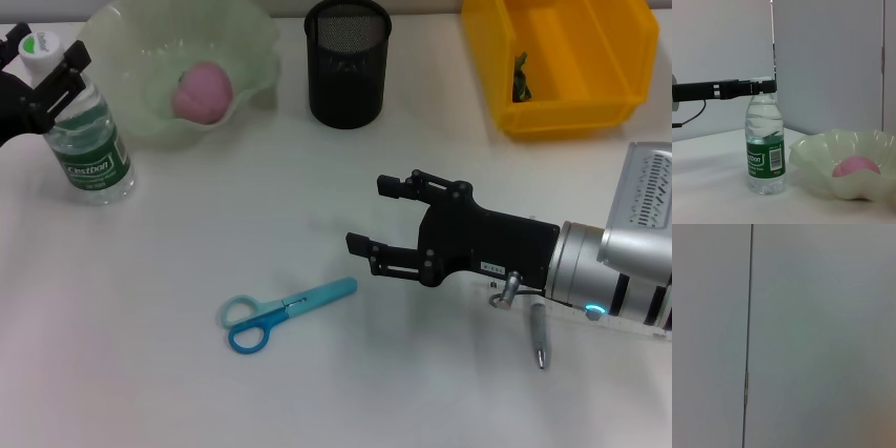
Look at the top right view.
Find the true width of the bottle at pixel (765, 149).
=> 2 in
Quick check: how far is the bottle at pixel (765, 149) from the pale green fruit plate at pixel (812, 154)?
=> 5 in
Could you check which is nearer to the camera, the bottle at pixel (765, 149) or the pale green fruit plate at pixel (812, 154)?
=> the bottle
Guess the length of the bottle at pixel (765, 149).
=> 6 in
